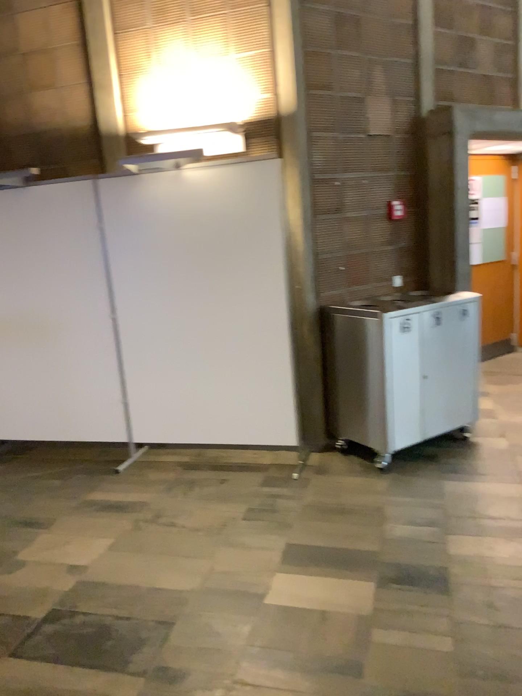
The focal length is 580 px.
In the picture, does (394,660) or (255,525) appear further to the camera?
(255,525)

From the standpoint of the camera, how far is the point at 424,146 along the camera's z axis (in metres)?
4.18

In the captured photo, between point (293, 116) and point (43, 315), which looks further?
point (43, 315)

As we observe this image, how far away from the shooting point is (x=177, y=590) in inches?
99.9

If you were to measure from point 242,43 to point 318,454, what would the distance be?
8.78ft

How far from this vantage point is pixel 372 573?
2.56 meters

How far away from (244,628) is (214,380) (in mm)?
1798

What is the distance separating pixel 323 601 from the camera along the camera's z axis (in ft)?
7.87

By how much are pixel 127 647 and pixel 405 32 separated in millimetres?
4080

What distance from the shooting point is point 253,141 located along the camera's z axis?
3.62m

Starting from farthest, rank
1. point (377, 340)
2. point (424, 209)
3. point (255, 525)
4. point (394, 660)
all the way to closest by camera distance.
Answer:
point (424, 209) → point (377, 340) → point (255, 525) → point (394, 660)

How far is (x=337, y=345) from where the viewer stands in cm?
387

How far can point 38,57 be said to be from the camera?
3.91 meters

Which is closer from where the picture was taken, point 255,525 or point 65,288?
point 255,525

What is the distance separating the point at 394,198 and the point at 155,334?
1955mm

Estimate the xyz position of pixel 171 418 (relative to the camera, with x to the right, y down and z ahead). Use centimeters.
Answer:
(-63, 50, 397)

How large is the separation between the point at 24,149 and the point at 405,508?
137 inches

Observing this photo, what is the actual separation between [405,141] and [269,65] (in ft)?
3.87

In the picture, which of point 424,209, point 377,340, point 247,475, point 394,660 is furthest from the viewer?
point 424,209

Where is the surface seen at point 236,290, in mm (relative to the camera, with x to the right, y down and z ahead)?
(-161, -348, 3641)

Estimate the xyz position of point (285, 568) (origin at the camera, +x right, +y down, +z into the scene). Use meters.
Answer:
(0.11, 1.02, 2.64)

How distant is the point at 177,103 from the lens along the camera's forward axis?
3.73 meters

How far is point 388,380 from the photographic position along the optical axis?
3451mm
